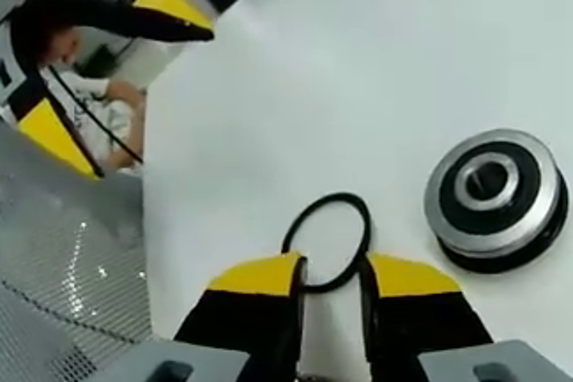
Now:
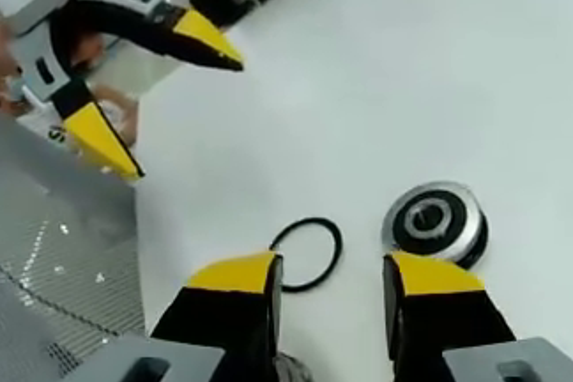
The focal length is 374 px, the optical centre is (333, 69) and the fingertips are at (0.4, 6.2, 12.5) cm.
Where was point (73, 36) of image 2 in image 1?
[44, 34]
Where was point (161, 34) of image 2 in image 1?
[124, 13]
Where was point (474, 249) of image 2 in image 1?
[553, 220]
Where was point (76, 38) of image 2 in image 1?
[47, 35]
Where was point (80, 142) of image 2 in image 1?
[31, 142]
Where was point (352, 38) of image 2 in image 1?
out of view
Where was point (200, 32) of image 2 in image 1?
[162, 3]
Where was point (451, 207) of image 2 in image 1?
[517, 164]
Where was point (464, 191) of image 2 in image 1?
[532, 142]
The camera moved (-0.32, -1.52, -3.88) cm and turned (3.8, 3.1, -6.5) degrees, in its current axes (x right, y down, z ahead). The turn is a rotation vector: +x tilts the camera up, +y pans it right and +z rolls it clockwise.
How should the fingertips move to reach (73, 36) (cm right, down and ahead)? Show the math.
Same point in image 1: (44, 34)
Lens distortion: too large to triangulate
Depth ≈ 22.0 cm
Right of the camera ≈ -18.6 cm
Down from the camera ≈ -2.4 cm
Offset = (right, down, depth) − fingertips = (-18.6, -2.4, 22.0) − (0.4, 6.2, 12.5) = (-19.0, -8.6, 9.5) cm
Between the fingers? no
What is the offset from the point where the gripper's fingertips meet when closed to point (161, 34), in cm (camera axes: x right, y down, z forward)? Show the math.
Same point in image 1: (124, 13)
Lens distortion: too large to triangulate
Depth ≈ 20.6 cm
Right of the camera ≈ -10.3 cm
Down from the camera ≈ -2.1 cm
Offset = (right, down, depth) − fingertips = (-10.3, -2.1, 20.6) − (0.4, 6.2, 12.5) = (-10.7, -8.3, 8.1) cm
Between the fingers? no
